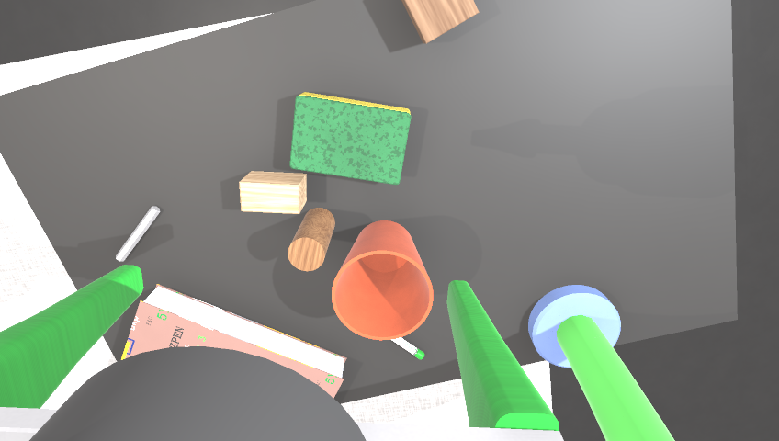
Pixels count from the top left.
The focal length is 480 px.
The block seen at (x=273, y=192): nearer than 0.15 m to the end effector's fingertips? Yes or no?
no
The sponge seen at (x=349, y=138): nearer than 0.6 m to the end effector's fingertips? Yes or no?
yes
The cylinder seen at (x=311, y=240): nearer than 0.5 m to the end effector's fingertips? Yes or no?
yes
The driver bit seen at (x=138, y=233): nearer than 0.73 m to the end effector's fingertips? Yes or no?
yes
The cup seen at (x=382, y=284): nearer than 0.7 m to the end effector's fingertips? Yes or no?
yes
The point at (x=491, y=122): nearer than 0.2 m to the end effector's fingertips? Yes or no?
no
